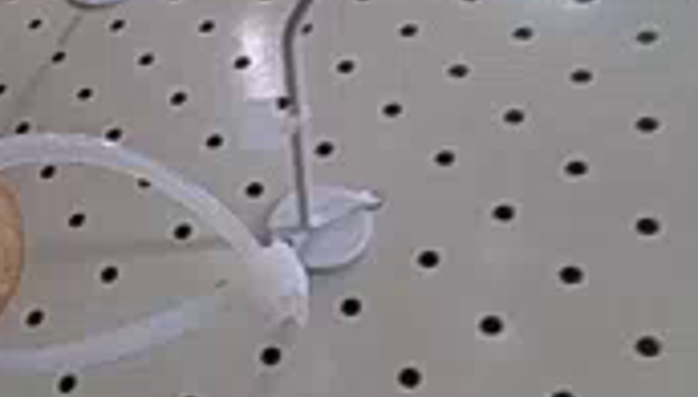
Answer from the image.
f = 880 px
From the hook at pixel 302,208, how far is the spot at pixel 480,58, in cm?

9.9 centimeters.

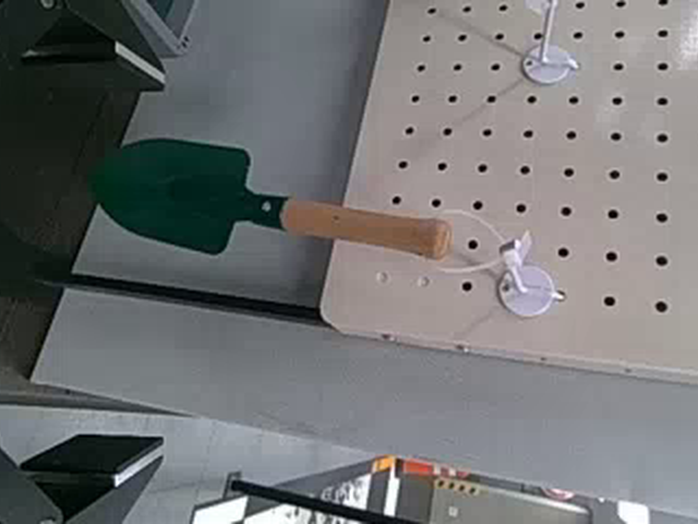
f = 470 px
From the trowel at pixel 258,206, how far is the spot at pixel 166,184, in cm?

5.9 centimeters.

